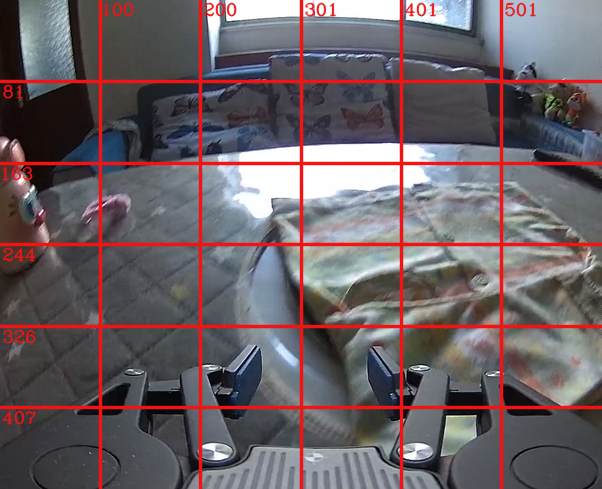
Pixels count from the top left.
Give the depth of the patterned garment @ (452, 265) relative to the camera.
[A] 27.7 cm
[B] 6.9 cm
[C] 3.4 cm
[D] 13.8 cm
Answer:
[A] 27.7 cm
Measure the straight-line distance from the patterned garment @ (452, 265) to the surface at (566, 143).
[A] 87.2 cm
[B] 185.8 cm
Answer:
[B] 185.8 cm
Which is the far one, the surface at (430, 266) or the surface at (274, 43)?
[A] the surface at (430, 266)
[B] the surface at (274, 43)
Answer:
[B] the surface at (274, 43)
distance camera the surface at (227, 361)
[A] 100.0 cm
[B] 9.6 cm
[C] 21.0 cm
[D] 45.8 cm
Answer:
[C] 21.0 cm
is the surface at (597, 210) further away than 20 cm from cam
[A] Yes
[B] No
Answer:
[A] Yes
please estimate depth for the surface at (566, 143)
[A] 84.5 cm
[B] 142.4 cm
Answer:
[B] 142.4 cm
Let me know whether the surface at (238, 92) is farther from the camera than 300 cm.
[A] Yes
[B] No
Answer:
[B] No
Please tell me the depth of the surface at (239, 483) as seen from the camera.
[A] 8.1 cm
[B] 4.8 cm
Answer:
[B] 4.8 cm
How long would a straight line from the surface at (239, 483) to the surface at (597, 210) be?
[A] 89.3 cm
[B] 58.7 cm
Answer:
[B] 58.7 cm
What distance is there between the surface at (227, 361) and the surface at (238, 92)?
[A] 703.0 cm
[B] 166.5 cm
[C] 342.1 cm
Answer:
[B] 166.5 cm
